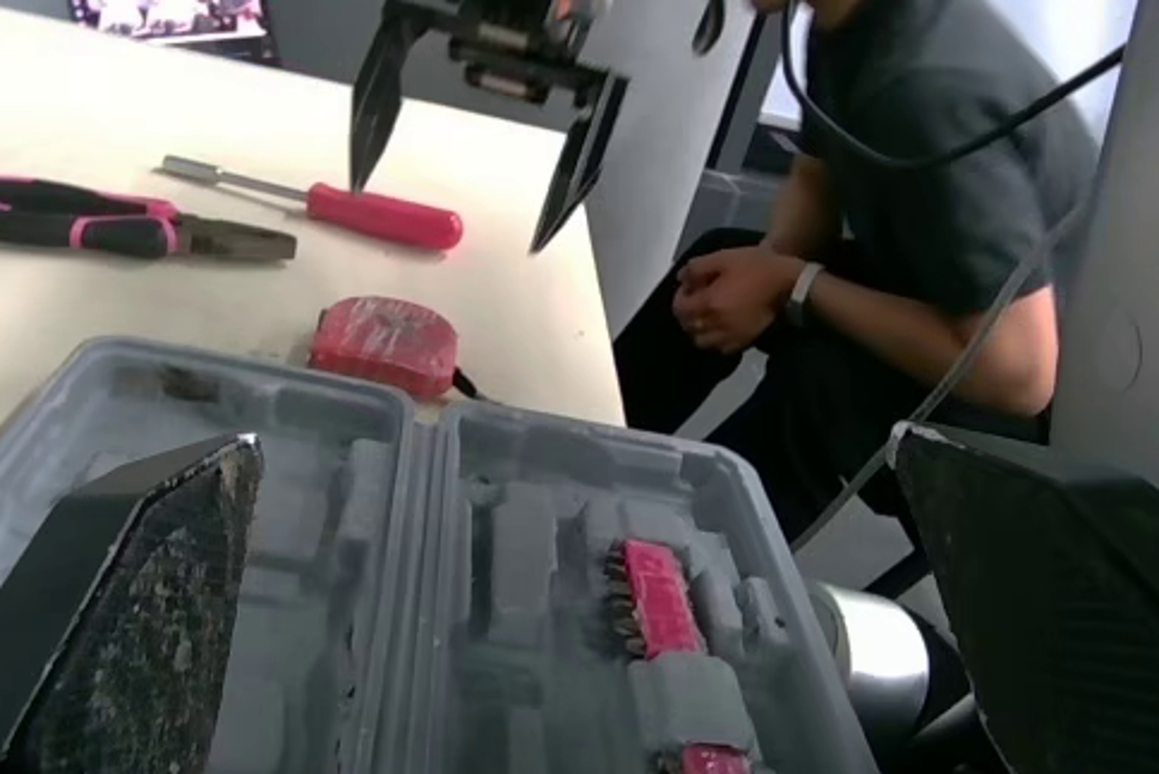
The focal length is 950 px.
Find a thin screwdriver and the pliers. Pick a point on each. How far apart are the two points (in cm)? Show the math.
Thin screwdriver: pixel (403, 221), depth ≈ 48.8 cm
Pliers: pixel (15, 209), depth ≈ 41.0 cm
Offset across the image ≈ 16.3 cm
Depth offset = 48.8 - 41.0 = 7.8 cm
Total distance = √(offset across the image² + depth offset²) = √(16.3² + 7.8²) = 18.1 cm
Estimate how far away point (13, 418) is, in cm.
30.2
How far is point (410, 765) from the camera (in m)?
0.209
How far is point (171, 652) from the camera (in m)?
0.075
